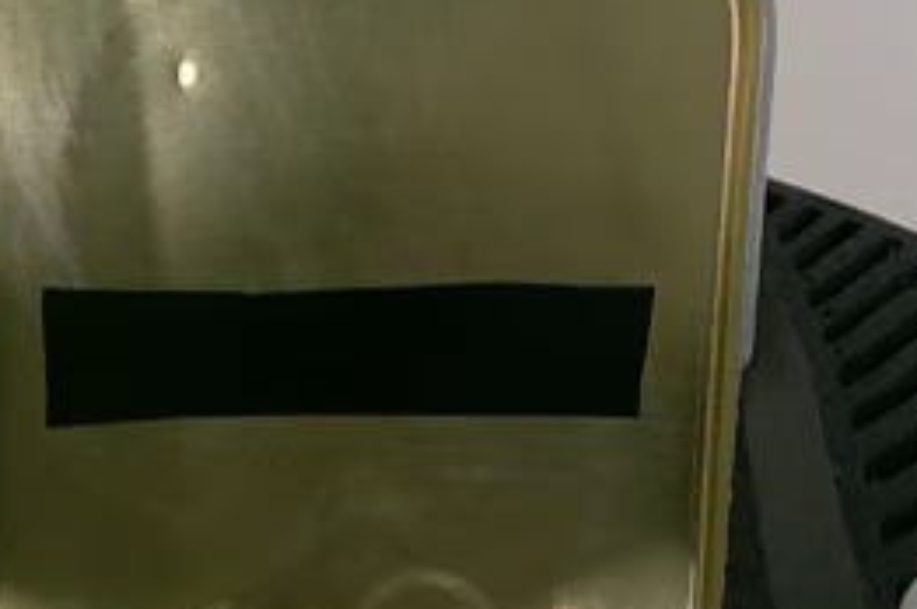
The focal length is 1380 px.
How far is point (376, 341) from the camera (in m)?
0.09
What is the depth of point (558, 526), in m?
0.10
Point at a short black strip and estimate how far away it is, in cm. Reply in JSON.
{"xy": [344, 355], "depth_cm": 9.4}
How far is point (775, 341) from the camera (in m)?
0.09
